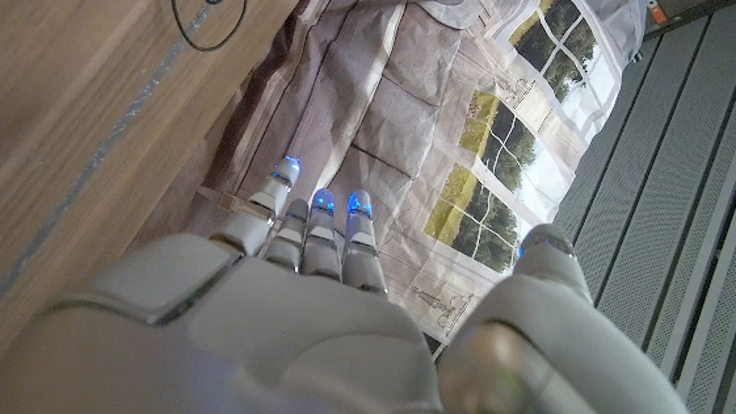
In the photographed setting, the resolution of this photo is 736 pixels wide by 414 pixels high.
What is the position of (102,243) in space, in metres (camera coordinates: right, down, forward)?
(-0.368, 0.047, 0.386)

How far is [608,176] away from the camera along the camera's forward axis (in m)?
1.563

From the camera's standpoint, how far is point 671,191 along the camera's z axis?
1.358m

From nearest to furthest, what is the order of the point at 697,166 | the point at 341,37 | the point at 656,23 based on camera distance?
the point at 341,37 < the point at 697,166 < the point at 656,23

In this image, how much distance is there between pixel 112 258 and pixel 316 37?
51.7 centimetres

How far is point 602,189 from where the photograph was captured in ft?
5.078

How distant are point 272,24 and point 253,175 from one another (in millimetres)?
246

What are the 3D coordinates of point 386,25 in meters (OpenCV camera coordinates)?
(0.039, -0.359, 0.628)

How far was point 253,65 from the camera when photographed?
1.797ft

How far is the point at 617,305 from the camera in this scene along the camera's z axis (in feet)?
4.116

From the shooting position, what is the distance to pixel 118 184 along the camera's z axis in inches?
13.08

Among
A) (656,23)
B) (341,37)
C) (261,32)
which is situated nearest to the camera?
(261,32)

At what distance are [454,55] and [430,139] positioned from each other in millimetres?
223

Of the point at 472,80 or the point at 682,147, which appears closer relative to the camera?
the point at 472,80

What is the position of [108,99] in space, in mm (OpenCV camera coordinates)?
(-215, -82, 231)

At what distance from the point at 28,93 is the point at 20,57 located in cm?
2.5

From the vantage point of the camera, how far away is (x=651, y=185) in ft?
4.650

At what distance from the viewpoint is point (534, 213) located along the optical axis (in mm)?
784

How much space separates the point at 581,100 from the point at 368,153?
0.683 meters

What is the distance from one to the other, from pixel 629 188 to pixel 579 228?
27.4cm

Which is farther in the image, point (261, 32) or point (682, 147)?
point (682, 147)

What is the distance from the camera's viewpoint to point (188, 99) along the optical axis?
0.370 meters

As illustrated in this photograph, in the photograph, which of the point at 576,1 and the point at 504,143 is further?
the point at 576,1
